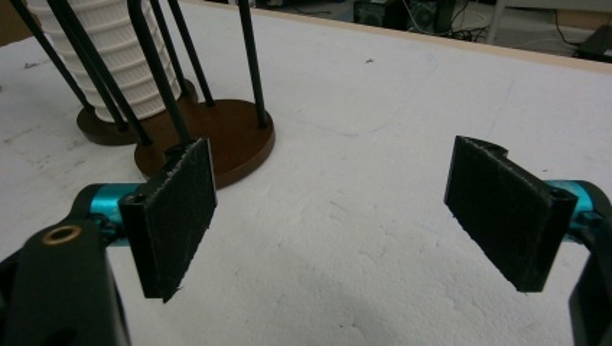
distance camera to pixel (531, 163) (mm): 208
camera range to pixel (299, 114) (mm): 273
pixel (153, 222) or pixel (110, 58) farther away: pixel (110, 58)
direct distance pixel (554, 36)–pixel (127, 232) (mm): 2394
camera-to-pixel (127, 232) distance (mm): 66
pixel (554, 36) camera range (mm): 1785
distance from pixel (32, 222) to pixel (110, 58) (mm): 126
